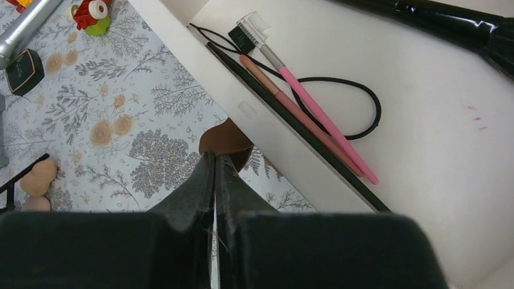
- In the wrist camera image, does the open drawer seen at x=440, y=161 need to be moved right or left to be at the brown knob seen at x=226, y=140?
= left
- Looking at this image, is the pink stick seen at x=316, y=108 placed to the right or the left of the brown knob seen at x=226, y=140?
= right
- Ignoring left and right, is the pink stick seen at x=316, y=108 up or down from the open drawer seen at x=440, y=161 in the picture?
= up
